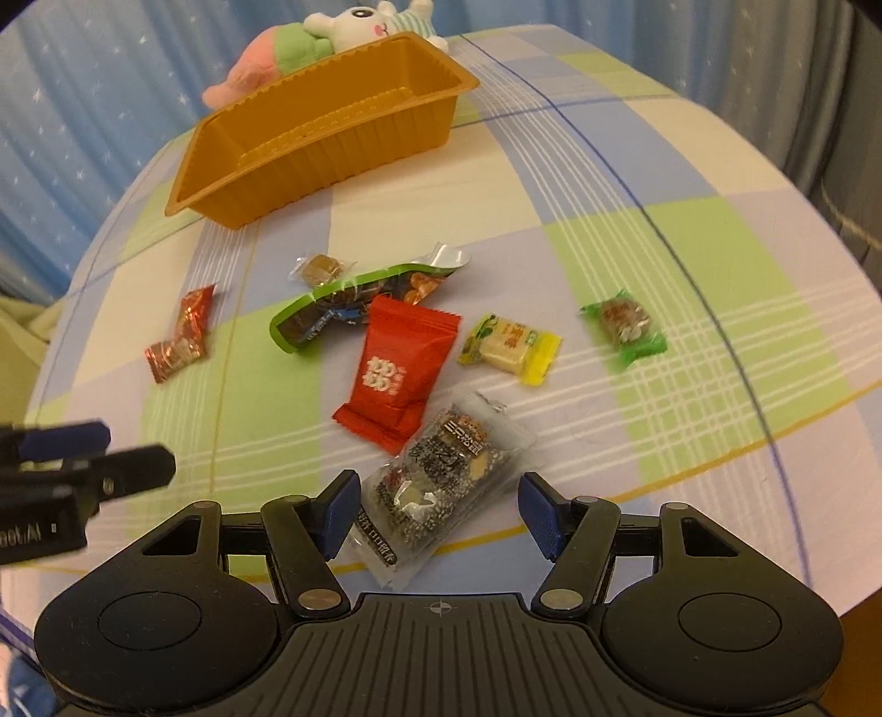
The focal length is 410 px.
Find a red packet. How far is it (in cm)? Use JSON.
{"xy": [408, 342], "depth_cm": 18.5}
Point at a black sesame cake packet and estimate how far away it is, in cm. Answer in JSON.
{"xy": [451, 469], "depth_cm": 15.9}
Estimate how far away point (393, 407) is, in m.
0.179
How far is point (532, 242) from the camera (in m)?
0.242
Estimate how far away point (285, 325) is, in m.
0.204
